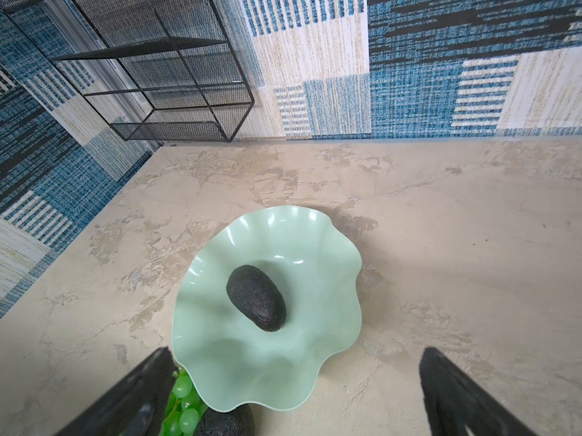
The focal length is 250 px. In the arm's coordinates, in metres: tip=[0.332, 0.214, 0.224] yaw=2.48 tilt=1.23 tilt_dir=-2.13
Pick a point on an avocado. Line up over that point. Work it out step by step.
Avocado: pixel (257, 298)
Going straight down, the gripper lands at: (352, 429)
Gap right in the image ~ -0.087 m
Gap up in the image ~ 0.111 m
Image right, in the arm's axes = (cos(yaw), sin(yaw)) = (cos(2.48), sin(2.48)) = (-0.789, 0.614)
Image up, in the arm's axes = (-sin(yaw), cos(yaw)) = (-0.614, -0.789)
Move = gap right * image right + gap up * image up = -0.087 * (-0.789, 0.614) + 0.111 * (-0.614, -0.789) = (0.000, -0.141) m
Goal = tip + move = (0.332, 0.214) + (0.000, -0.141) = (0.332, 0.073) m
Length of the move = sqrt(0.000**2 + (-0.141)**2) = 0.141 m
Lined up before the move (within 0.02 m)? 0.141 >= 0.02, so no
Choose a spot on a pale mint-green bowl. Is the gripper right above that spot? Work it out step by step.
Pale mint-green bowl: pixel (244, 363)
Going straight down, the gripper lands at: (352, 429)
Gap right in the image ~ -0.109 m
Gap up in the image ~ 0.057 m
Image right, in the arm's axes = (cos(yaw), sin(yaw)) = (cos(2.48), sin(2.48)) = (-0.789, 0.614)
Image up, in the arm's axes = (-sin(yaw), cos(yaw)) = (-0.614, -0.789)
Move = gap right * image right + gap up * image up = -0.109 * (-0.789, 0.614) + 0.057 * (-0.614, -0.789) = (0.051, -0.112) m
Goal = tip + move = (0.332, 0.214) + (0.051, -0.112) = (0.383, 0.102) m
Length of the move = sqrt(0.051**2 + (-0.112)**2) = 0.123 m
Lined up (within 0.02 m)? 0.123 >= 0.02, so no
